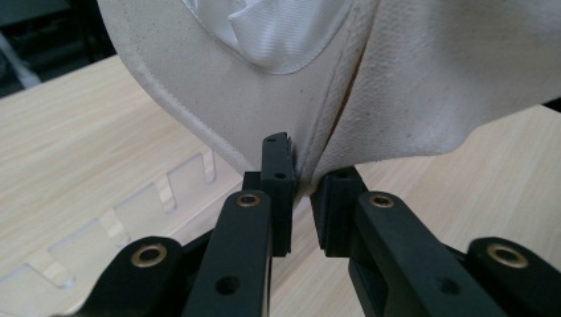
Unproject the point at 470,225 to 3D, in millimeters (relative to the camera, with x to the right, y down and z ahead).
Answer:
(170, 60, 256)

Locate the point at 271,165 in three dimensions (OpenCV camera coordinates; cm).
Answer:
(-0.3, 0.2, 9.0)

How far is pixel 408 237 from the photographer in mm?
63

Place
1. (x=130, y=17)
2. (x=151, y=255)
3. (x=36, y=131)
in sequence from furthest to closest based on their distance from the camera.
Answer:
1. (x=36, y=131)
2. (x=130, y=17)
3. (x=151, y=255)

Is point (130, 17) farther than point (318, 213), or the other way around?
point (130, 17)

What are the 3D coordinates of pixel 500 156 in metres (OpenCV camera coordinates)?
(0.240, -0.002, 0.310)

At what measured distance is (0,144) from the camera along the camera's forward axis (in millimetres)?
293

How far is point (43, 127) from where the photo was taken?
1.017 feet

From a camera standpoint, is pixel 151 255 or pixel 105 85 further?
pixel 105 85

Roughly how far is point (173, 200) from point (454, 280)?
20.0cm

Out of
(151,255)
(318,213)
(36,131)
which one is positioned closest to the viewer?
(151,255)

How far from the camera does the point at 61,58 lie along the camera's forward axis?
132.8 centimetres

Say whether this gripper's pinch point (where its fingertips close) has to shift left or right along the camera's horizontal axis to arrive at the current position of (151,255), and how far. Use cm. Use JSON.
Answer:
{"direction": "left", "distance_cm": 3.8}

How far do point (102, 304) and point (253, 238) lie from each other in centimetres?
2.9

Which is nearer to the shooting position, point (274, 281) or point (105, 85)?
point (274, 281)

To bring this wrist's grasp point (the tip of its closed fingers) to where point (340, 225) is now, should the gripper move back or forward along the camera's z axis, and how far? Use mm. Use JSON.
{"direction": "back", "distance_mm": 26}

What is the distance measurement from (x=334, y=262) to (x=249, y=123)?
0.14 metres

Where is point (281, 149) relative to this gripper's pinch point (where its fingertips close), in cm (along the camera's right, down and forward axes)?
(-1.0, -0.5, -1.2)

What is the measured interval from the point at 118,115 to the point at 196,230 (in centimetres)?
18.0

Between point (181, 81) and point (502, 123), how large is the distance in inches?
14.62

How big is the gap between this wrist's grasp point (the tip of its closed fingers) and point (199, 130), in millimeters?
84

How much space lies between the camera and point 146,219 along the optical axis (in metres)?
0.20

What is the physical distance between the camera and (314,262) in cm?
23.0

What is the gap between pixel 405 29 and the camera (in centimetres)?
6.5

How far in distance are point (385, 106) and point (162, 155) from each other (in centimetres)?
26.3

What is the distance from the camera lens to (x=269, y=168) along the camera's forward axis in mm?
88

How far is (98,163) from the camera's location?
282mm
